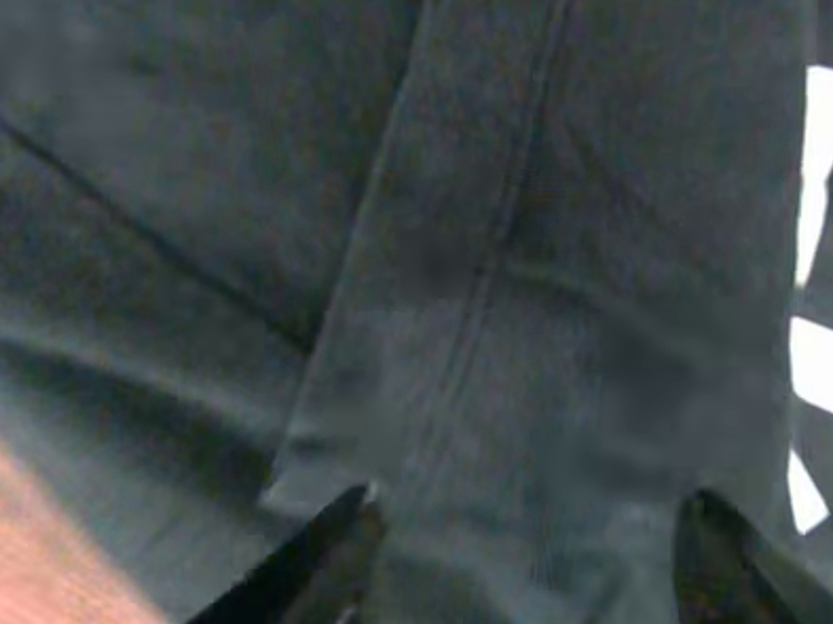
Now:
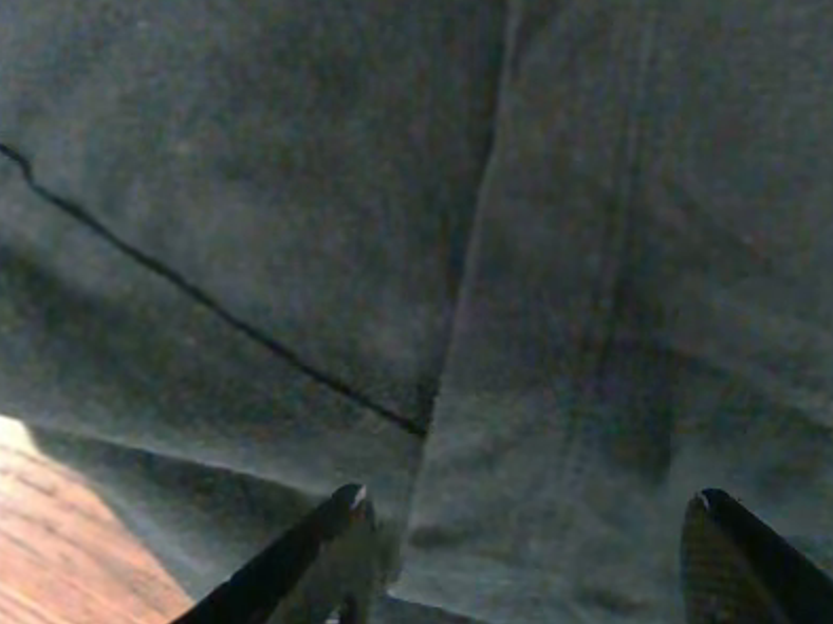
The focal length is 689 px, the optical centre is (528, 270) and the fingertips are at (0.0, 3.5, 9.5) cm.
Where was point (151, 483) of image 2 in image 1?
[16, 373]
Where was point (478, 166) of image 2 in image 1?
[391, 90]
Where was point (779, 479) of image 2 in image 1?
[645, 411]
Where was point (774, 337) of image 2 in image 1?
[654, 280]
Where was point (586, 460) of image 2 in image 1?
[468, 382]
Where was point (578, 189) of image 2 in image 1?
[485, 122]
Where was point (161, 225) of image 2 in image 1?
[53, 112]
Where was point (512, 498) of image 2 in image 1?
[393, 414]
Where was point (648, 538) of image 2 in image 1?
[519, 458]
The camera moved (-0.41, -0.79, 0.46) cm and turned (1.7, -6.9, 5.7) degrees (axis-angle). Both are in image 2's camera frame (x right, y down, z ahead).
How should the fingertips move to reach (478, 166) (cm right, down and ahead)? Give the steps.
Match in image 1: (391, 90)
Lens distortion: small
With the camera's turn undone = (391, 90) rotated by (-1.7, 6.9, -5.7) degrees = (460, 125)
Parallax in y = 125 - 166 = -41 px
Pixels from centre = 125 - 270 = -145 px
Depth = (focal length * move down - pixels from centre * move ahead) / parallax = (689 * (-0.79) - (-145) * 0.46) / (-41) = (-544.31 - (-66.7)) / (-41) = -477.61 / (-41) = 11.6 cm
Right of the camera = (x - centre x) * depth / focal length = (478 - 528) * 11.6 / 689 = -0.8 cm
Down from the camera = (y - centre y) * depth / focal length = (166 - 270) * 11.6 / 689 = -1.8 cm
From the fingertips = (right, down, depth) - fingertips = (-0.8, -1.8, 11.6) - (0.0, 3.5, 9.5) = (-0.8, -5.3, 2.1) cm
If I closed now, would that point be between the fingertips? no
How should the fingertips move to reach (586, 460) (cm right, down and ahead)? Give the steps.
Match in image 1: (468, 382)
Lens distortion: small
With the camera's turn undone = (468, 382) rotated by (-1.7, 6.9, -5.7) degrees = (563, 404)
Parallax in y = 404 - 460 = -56 px
Pixels from centre = 404 - 270 = 134 px
Depth = (focal length * move down - pixels from centre * move ahead) / parallax = (689 * (-0.79) - 134 * 0.46) / (-56) = (-544.31 - 61.64) / (-56) = -605.95 / (-56) = 10.8 cm
Right of the camera = (x - centre x) * depth / focal length = (586 - 528) * 10.8 / 689 = 0.9 cm
Down from the camera = (y - centre y) * depth / focal length = (460 - 270) * 10.8 / 689 = 3.0 cm
From the fingertips = (right, down, depth) - fingertips = (0.9, 3.0, 10.8) - (0.0, 3.5, 9.5) = (0.9, -0.5, 1.3) cm
If I closed now, would that point be between the fingertips? maybe
